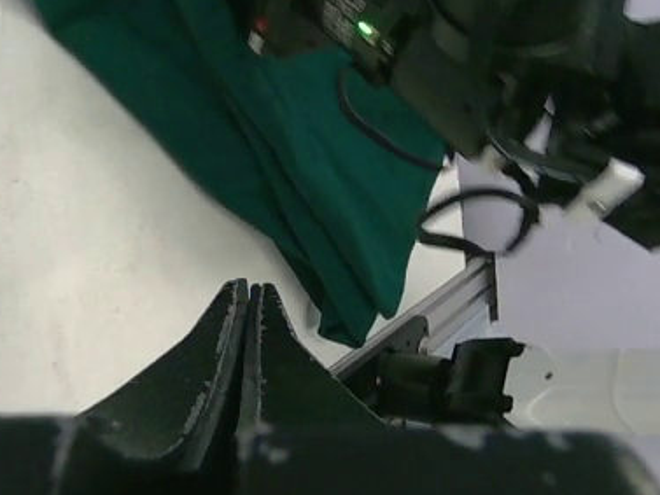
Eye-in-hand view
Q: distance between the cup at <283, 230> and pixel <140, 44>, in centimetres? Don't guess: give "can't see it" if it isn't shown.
can't see it
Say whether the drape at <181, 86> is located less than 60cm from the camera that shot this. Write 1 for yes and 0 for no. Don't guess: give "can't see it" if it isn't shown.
1
